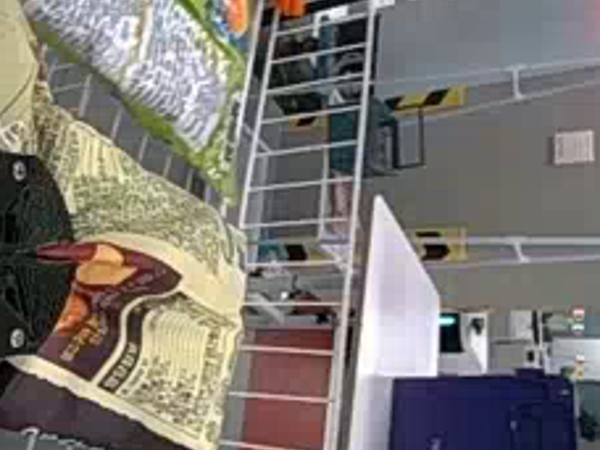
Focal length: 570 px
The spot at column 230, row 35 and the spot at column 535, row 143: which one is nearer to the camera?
the spot at column 230, row 35
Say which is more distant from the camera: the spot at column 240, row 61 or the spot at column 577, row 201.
the spot at column 577, row 201
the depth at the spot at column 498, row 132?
approx. 221 centimeters
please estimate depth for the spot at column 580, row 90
approx. 214 centimeters
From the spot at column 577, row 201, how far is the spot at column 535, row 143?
approx. 27 centimeters
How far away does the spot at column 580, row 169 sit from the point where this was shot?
approx. 201 centimeters
